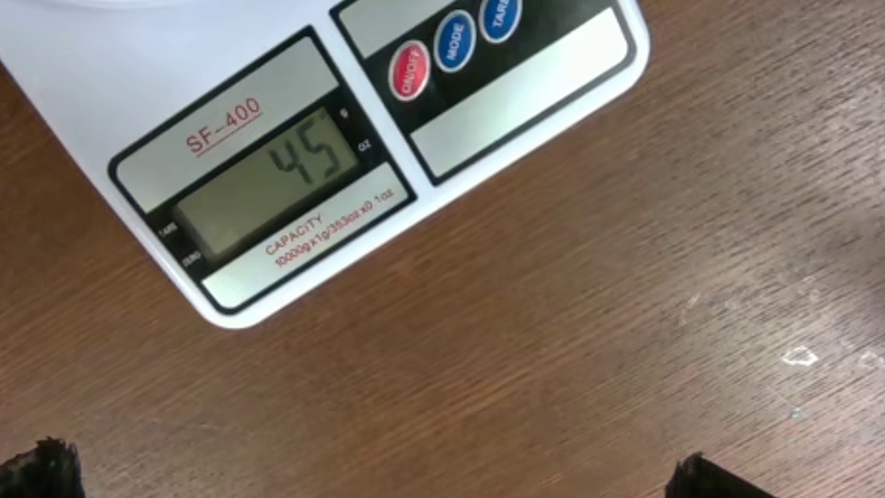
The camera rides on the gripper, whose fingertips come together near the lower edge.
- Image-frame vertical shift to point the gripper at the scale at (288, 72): up
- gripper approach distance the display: 100 millimeters
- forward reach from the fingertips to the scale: 102 millimeters
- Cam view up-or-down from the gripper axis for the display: up
